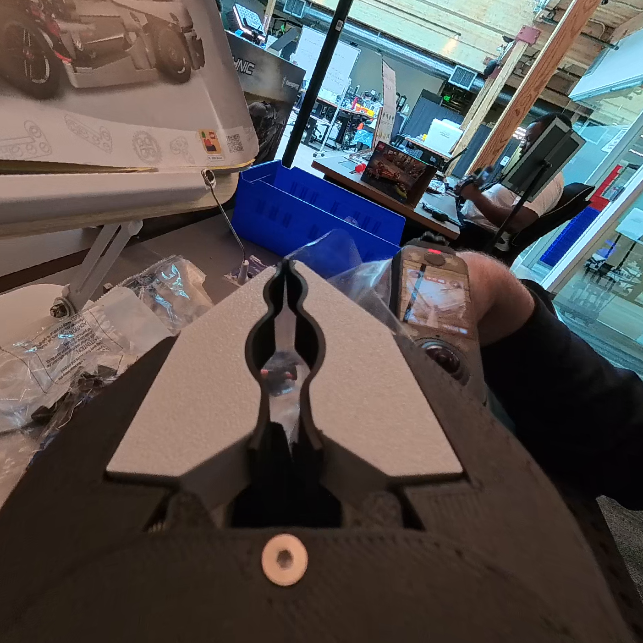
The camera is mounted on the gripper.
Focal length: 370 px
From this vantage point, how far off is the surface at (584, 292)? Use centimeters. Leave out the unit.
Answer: 417.3
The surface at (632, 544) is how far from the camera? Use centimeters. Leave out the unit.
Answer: 161.8
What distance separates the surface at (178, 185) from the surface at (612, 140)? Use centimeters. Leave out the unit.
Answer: 604.6
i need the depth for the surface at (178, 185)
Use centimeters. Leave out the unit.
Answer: 20.2
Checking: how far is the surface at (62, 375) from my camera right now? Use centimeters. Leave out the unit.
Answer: 25.1
